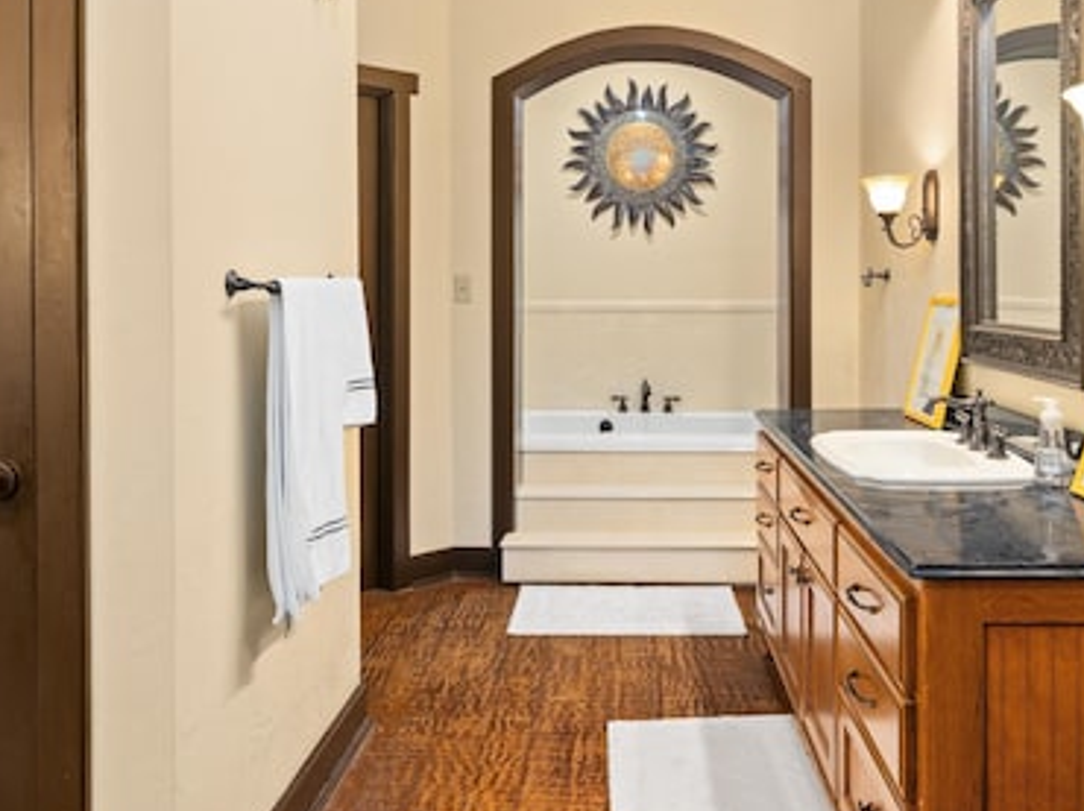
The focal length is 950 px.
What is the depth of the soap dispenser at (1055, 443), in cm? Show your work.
Edge pixels: (1056, 400), (1050, 485)
Actual size ≈ 18.1 cm
Size in the image = sqrt((1056 - 1050)^2 + (485 - 400)^2) = 85 px
Distance from the camera = focal length * actual size / size in the image = 950 * 18.1 / 85 = 202.3 cm
